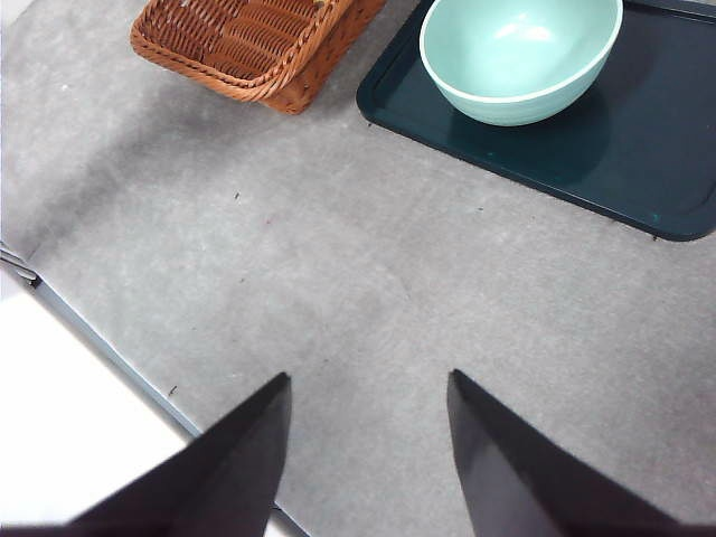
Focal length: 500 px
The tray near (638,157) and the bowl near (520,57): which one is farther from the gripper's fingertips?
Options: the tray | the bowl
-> the bowl
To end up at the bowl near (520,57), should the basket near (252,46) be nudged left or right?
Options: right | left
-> right
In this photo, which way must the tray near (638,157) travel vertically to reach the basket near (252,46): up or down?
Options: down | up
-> up
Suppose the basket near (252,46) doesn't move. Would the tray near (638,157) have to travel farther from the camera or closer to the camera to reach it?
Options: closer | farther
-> farther
